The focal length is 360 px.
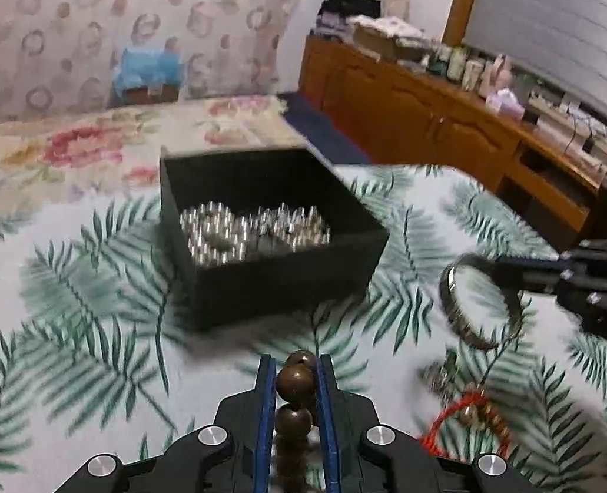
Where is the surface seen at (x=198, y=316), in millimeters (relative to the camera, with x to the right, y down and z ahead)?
(-61, 40, 203)

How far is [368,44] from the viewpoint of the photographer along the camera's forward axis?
1.693 metres

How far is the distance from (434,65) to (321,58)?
2.315ft

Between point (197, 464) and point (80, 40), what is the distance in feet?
6.913

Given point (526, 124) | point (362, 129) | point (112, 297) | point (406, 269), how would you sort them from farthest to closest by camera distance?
point (362, 129), point (526, 124), point (406, 269), point (112, 297)

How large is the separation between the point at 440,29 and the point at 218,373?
85.93 inches

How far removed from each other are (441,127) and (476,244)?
126.4 centimetres

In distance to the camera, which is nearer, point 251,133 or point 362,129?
point 251,133

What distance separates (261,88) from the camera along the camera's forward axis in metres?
2.123

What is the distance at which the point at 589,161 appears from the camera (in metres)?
1.139

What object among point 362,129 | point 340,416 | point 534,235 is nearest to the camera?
point 340,416

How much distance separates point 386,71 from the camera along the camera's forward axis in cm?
162.6

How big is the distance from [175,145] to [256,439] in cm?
108.1

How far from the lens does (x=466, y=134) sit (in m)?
1.338

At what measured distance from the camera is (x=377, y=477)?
63 mm

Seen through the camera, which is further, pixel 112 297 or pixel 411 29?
pixel 411 29

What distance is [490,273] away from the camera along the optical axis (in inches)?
7.78

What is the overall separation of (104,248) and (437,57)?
1.941 meters

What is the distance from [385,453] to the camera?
6.6cm

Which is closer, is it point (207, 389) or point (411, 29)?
point (207, 389)

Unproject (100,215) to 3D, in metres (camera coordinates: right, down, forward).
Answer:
(-0.173, -0.030, 0.277)

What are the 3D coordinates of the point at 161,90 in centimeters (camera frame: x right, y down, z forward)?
(-73.2, -82.6, 166.5)

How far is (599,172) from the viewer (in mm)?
1073
